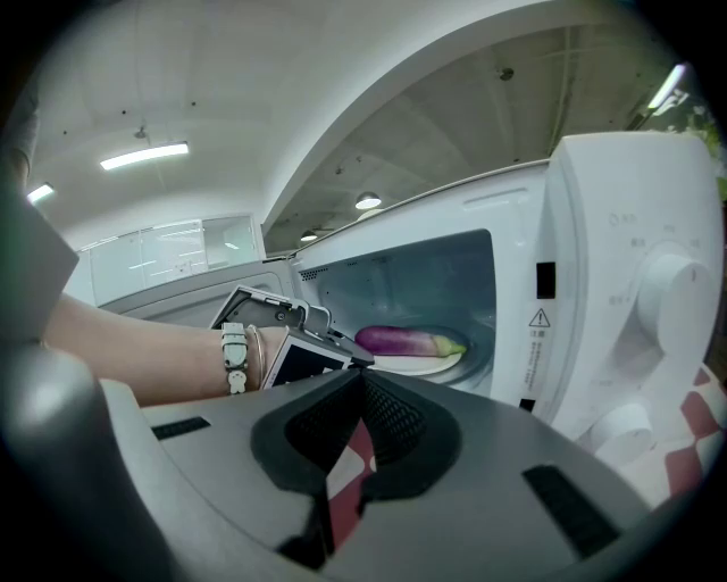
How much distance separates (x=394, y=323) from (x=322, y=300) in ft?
0.700

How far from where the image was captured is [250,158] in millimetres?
2341

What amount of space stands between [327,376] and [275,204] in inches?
112.24

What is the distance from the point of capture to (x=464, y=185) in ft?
0.306

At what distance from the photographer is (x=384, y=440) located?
78mm

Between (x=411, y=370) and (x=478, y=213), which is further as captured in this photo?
(x=411, y=370)

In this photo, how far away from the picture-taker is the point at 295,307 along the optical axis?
161 millimetres

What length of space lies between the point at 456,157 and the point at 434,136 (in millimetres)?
930

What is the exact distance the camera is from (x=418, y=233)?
0.126 meters

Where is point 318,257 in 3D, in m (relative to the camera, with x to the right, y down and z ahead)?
(-0.065, -0.043, 0.233)

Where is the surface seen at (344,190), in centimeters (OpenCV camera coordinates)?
(-51.1, -242.5, 388.4)

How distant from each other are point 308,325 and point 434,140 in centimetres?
395.1

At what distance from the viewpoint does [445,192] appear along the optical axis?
0.337ft

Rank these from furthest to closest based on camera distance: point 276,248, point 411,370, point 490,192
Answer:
point 276,248 → point 411,370 → point 490,192

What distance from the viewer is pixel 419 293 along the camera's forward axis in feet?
1.370

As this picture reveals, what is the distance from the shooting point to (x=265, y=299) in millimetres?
162

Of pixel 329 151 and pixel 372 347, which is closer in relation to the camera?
pixel 372 347

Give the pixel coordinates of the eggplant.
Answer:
(403,340)
